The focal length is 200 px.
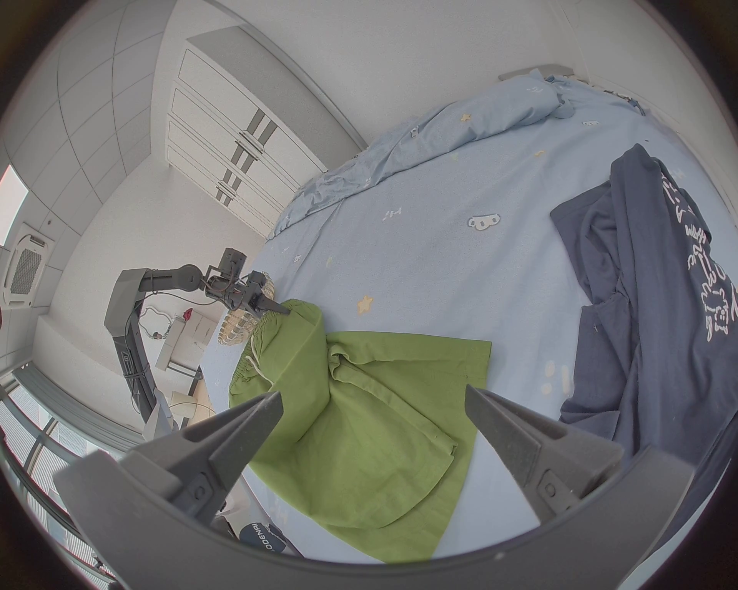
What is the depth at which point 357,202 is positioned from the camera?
2.059 feet

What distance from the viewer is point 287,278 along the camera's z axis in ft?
2.10

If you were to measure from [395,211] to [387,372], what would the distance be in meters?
0.36

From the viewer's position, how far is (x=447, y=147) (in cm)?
45.0

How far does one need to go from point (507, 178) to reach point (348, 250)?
1.234 ft

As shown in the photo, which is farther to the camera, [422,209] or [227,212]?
[227,212]

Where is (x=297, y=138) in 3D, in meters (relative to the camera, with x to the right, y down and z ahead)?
(-0.464, -1.036, 1.060)

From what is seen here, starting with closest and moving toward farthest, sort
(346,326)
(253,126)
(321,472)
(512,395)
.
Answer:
(512,395) < (321,472) < (346,326) < (253,126)

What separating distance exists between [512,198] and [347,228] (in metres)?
0.42

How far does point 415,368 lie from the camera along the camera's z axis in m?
0.22

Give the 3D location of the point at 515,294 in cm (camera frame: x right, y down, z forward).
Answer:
(17.1, -0.2, 19.9)

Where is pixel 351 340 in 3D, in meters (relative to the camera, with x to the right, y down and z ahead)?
(-0.024, 0.065, 0.283)

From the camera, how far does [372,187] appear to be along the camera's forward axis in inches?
24.50

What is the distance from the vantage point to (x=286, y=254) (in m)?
0.80

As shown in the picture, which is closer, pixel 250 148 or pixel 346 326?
pixel 346 326

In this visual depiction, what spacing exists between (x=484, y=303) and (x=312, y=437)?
0.30 m

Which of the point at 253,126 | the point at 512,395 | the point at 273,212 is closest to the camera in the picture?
the point at 512,395

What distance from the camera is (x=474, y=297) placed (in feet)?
0.75

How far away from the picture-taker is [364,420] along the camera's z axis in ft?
0.72

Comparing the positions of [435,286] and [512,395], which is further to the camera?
[435,286]

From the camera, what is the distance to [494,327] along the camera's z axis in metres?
0.20

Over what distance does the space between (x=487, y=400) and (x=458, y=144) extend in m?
0.61

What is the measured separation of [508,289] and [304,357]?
0.28m
